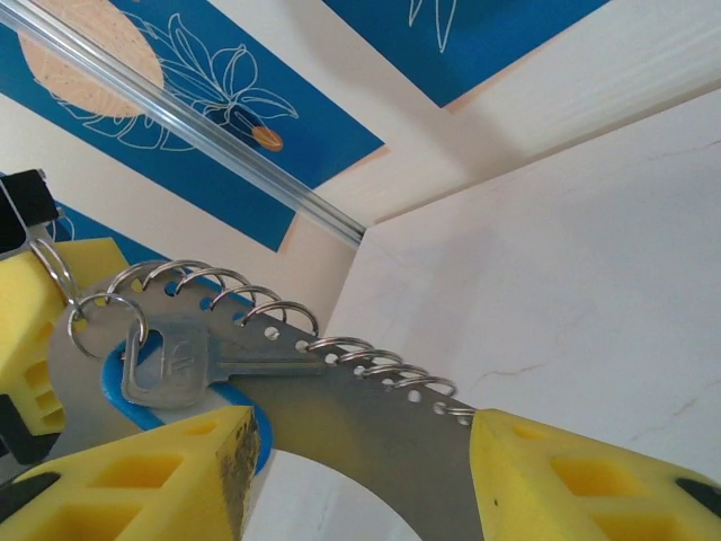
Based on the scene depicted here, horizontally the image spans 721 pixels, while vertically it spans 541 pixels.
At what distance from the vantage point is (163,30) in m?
0.63

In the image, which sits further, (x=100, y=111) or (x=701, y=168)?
(x=100, y=111)

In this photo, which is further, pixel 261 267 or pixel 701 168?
pixel 261 267

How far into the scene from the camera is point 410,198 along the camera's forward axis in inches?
31.24

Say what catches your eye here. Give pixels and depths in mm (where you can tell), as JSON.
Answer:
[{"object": "key", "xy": [180, 366], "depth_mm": 114}, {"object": "small wire ring", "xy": [107, 321]}]

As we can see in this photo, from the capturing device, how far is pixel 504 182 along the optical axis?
612mm

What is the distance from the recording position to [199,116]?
790mm

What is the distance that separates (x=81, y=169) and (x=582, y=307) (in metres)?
0.75

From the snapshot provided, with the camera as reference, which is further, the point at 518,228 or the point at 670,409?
the point at 518,228

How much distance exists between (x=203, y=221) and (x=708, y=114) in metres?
0.72

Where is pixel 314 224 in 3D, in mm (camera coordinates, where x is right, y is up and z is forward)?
(-90, 95, 924)

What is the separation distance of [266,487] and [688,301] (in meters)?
0.65

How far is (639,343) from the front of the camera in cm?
35.5

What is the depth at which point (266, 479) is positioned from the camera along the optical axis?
2.403ft

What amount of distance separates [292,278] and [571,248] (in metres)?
0.55

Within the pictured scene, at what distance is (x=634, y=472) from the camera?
65 millimetres

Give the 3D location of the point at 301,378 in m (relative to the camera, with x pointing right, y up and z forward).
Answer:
(-0.016, -0.031, 0.127)

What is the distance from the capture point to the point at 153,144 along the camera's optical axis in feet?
2.54
